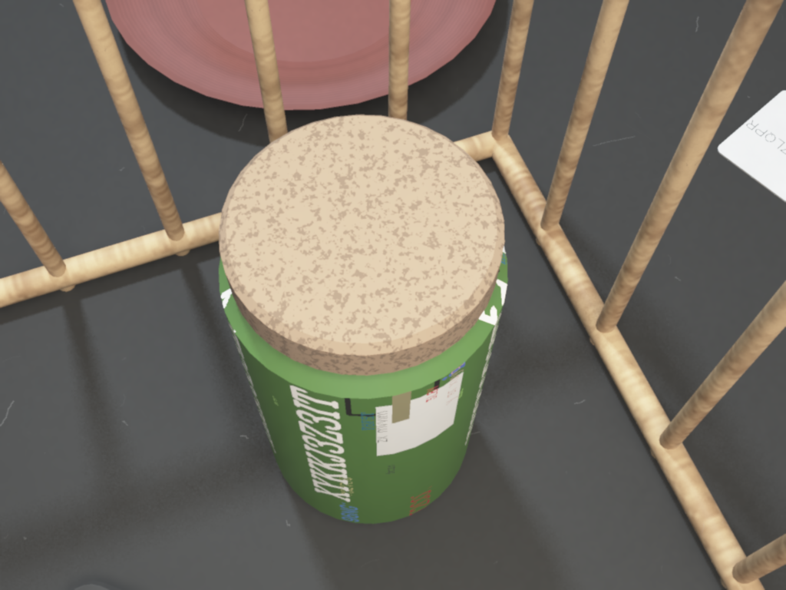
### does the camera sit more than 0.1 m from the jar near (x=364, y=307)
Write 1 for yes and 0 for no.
1

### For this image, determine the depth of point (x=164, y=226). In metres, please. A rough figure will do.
0.35 m

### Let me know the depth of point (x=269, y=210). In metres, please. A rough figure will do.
0.21 m

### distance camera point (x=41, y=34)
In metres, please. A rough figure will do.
0.43 m

